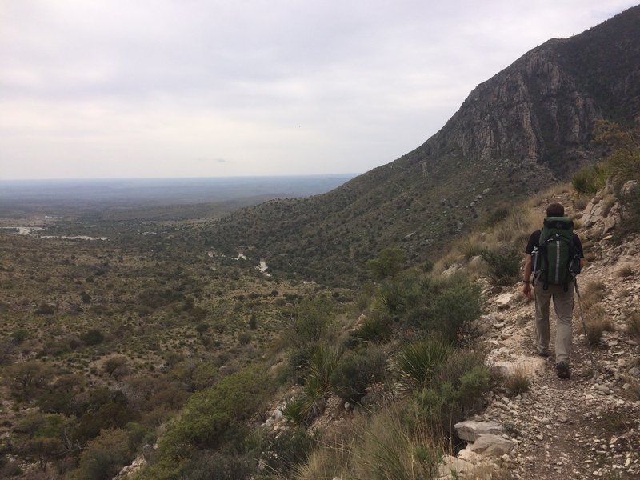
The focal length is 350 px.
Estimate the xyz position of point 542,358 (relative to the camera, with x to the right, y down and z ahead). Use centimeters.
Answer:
(281, 149, 443)

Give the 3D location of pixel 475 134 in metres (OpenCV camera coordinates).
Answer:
(21.79, -14.74, 49.31)

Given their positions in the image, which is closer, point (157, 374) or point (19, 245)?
point (157, 374)

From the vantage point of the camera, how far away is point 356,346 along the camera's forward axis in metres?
7.36

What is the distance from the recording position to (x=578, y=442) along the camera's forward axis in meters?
2.97

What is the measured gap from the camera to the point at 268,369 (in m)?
12.4

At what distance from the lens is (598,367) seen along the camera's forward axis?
388cm

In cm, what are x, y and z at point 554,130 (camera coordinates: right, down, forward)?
(2831, -1321, 4259)

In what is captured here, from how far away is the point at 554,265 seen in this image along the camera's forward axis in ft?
14.1

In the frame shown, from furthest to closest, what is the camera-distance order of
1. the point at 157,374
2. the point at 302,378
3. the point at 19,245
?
1. the point at 19,245
2. the point at 157,374
3. the point at 302,378

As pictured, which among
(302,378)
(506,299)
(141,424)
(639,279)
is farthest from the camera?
(141,424)

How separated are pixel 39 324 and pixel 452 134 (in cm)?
5538

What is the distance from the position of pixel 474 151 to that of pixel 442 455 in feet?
169

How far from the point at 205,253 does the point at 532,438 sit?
64.2 m

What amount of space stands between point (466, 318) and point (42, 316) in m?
34.5

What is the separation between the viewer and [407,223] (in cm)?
4231

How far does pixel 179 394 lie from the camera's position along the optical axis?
16922 mm

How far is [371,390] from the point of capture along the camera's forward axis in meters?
5.12

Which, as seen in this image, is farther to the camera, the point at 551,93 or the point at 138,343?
the point at 551,93

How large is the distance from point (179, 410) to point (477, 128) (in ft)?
165

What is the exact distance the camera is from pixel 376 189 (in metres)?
57.3

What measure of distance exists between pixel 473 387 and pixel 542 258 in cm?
192

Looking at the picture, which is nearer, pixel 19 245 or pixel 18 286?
pixel 18 286
